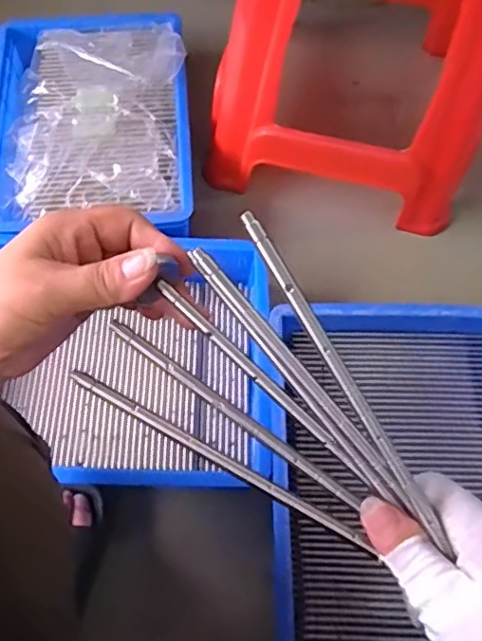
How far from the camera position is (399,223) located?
0.88 metres

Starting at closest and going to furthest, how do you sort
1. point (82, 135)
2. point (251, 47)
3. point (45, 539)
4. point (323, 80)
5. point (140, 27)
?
point (45, 539)
point (251, 47)
point (82, 135)
point (140, 27)
point (323, 80)

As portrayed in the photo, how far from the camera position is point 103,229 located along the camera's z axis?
305mm

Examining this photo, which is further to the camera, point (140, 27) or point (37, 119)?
point (140, 27)

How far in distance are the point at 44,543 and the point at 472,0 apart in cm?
61.8

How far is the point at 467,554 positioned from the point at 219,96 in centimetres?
66.4

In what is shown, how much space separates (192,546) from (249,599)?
0.276 ft

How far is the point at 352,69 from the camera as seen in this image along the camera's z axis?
0.99 meters

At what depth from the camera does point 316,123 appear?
97.6 centimetres

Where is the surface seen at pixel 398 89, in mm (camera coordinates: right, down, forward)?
(269, -395, 971)

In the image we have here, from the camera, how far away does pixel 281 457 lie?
2.207 ft

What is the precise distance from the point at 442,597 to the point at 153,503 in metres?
0.52

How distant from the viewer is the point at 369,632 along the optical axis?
665 millimetres

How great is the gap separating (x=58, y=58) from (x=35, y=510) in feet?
2.38

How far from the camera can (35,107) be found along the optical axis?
821mm

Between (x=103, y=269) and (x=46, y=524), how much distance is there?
214 millimetres

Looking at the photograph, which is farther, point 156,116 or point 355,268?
point 355,268

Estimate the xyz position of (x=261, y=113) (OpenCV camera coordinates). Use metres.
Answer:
(0.027, -0.277, 0.752)

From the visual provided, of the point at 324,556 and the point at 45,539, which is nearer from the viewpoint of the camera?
the point at 45,539

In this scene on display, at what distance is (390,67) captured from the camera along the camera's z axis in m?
0.98

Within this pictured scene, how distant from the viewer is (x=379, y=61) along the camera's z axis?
3.241ft

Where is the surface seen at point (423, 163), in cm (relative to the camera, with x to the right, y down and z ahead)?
(23.5, -20.5, 75.1)

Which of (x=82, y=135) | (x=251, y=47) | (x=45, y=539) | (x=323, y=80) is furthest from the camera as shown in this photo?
(x=323, y=80)
